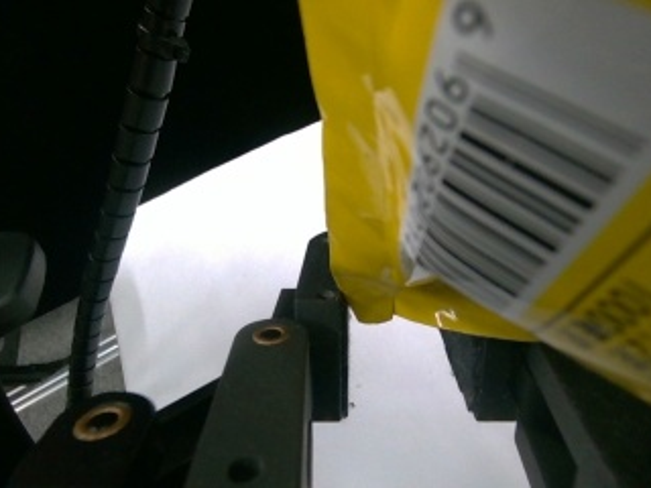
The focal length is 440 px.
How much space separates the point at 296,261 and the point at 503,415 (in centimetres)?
22.1

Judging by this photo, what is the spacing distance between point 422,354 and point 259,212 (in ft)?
0.577

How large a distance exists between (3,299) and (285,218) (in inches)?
6.68

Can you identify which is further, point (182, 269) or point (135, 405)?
point (182, 269)

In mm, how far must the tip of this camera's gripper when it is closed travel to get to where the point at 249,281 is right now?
194

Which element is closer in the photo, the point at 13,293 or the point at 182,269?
the point at 13,293

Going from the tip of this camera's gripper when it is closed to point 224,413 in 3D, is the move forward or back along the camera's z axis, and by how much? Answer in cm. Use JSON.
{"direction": "back", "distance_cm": 5.4}

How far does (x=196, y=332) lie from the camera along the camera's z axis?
0.274 metres

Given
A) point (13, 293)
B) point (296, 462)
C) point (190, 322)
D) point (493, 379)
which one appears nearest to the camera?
point (296, 462)

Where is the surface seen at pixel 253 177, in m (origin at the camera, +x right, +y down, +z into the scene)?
(-0.060, -0.056, 0.378)

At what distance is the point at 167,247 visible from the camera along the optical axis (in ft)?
1.124

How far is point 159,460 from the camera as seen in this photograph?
6.4 centimetres

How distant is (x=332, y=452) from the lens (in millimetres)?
200

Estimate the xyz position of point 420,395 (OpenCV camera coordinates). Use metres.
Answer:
(0.045, 0.072, 0.206)

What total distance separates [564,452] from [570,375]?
0.65 inches

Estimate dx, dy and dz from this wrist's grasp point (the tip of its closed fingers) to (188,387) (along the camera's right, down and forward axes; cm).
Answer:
(-9.2, 7.2, 13.6)

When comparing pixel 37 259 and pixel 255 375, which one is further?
pixel 37 259

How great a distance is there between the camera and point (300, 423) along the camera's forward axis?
5.5 cm

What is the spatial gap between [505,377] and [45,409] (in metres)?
1.315

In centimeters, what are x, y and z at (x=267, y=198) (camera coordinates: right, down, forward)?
(-4.5, -3.6, 35.2)

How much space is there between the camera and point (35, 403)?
1.141 m

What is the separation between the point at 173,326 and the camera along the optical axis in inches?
11.16

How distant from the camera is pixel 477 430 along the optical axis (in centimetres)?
18.7

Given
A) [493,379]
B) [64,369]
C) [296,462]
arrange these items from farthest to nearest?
[64,369]
[493,379]
[296,462]

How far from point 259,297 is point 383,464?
12.7cm

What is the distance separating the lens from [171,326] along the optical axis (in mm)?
284
